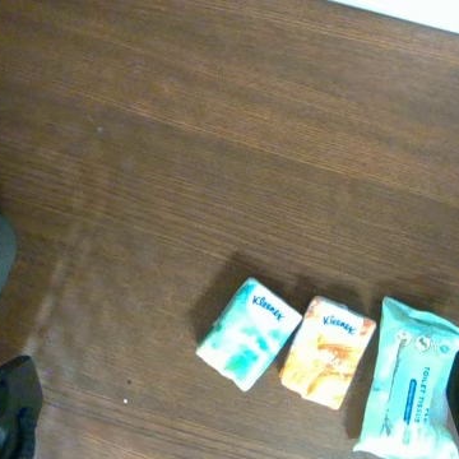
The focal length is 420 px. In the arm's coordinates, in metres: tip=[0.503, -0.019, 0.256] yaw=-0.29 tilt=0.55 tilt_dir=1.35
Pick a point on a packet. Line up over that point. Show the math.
Packet: at (255, 324)
Spot straight below the gripper: (259, 301)
Gap right in the image ≈ -0.004 m
Gap up in the image ≈ -0.018 m
Image right, in the arm's axes = (cos(yaw), sin(yaw)) = (cos(-0.29), sin(-0.29)) = (0.958, -0.286)
Image up, in the arm's axes = (-sin(yaw), cos(yaw)) = (0.286, 0.958)
Move = gap right × image right + gap up × image up = -0.004 × (0.958, -0.286) + (-0.018) × (0.286, 0.958) = (-0.009, -0.016) m
Goal = tip + move = (0.503, -0.019) + (-0.009, -0.016) = (0.494, -0.035) m
Length of the move = √((-0.009)² + (-0.016)²) = 0.018 m
Lined up to begin with (within 0.02 m)? 0.018 < 0.02, so yes
